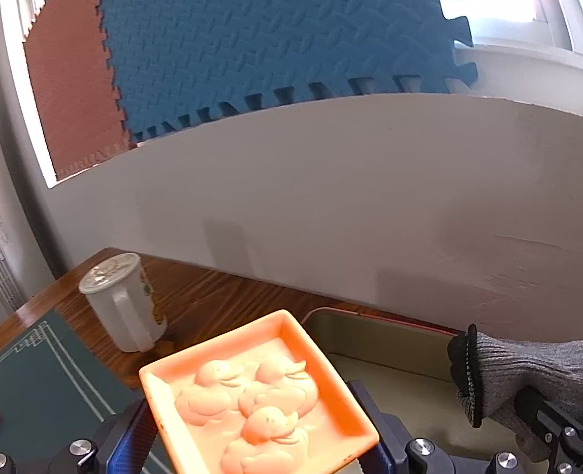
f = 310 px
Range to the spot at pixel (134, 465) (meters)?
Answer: Around 0.062 metres.
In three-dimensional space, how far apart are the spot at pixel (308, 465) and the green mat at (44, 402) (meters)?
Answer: Around 0.389 metres.
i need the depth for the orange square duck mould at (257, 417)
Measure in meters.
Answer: Around 0.070 metres.
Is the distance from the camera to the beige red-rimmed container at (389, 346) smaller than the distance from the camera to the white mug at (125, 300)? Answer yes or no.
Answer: Yes.
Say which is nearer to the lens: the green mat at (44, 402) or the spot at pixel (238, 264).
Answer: The green mat at (44, 402).
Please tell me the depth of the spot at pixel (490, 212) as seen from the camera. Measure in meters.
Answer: Around 0.223 metres.
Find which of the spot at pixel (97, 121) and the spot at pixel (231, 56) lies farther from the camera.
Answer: The spot at pixel (97, 121).
